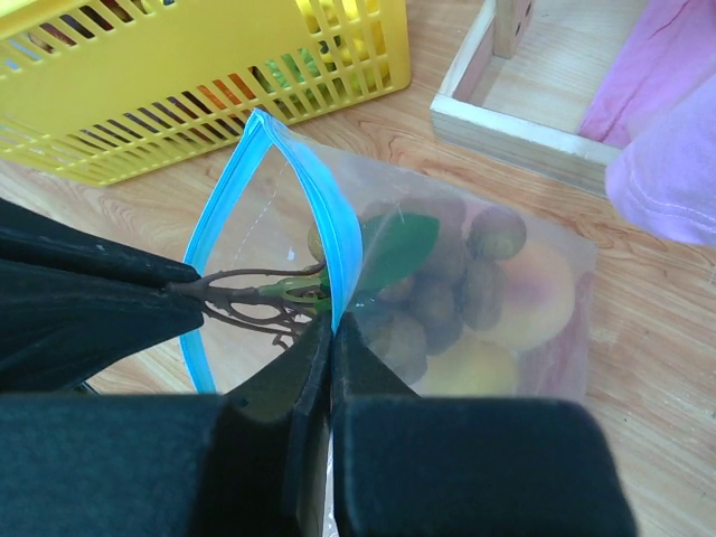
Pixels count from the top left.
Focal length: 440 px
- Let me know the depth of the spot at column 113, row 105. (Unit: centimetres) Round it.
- 36 cm.
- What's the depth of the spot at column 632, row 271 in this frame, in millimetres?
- 335 mm.
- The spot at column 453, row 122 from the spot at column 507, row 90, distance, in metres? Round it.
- 0.08 m.
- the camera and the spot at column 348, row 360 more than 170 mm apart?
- No.
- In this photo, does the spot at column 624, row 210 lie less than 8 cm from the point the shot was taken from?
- No.
